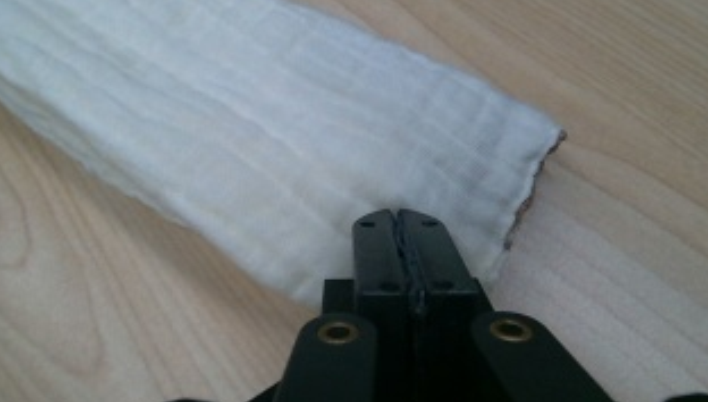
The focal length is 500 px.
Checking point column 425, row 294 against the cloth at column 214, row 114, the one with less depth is point column 425, row 294.
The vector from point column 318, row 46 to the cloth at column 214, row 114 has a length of three centimetres.
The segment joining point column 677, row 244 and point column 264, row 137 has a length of ten centimetres.
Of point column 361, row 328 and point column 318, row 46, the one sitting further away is point column 318, row 46.
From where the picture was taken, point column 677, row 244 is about twelve centimetres away.
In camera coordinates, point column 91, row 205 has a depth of thirteen centimetres.
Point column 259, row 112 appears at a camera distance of twelve centimetres.
